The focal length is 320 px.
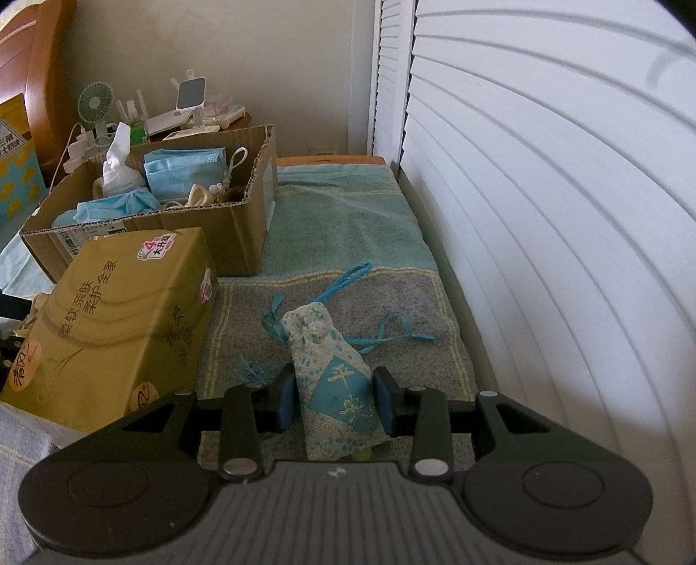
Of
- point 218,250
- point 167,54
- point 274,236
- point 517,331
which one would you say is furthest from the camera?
point 167,54

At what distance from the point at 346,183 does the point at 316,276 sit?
147mm

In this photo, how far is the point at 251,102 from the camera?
0.757 m

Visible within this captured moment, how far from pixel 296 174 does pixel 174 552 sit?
34.9 cm

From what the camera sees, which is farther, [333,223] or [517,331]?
[333,223]

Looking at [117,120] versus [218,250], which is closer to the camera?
[218,250]

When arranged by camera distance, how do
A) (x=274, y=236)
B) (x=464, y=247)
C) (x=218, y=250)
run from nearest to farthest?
(x=218, y=250)
(x=464, y=247)
(x=274, y=236)

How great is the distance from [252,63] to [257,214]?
2.453 ft

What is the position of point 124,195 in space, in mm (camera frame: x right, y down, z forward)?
(-191, -92, 234)

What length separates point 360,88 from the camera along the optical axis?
73.7 cm

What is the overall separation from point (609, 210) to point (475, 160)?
0.128 m

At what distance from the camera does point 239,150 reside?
27.0 centimetres

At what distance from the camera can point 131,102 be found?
0.535 m

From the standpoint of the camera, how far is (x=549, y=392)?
5.04 inches

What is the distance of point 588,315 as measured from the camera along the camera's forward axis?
4.08 inches

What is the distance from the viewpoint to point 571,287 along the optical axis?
0.115 m

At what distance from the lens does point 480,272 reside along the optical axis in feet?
0.675

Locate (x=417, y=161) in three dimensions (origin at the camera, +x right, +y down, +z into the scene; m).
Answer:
(0.088, -0.151, 0.326)

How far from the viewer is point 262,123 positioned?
80.7cm

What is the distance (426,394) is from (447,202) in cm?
21.3

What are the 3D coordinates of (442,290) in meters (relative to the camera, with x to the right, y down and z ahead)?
(0.074, -0.005, 0.221)

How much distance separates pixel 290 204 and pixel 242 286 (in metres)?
0.110

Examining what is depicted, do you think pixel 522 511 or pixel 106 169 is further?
pixel 106 169
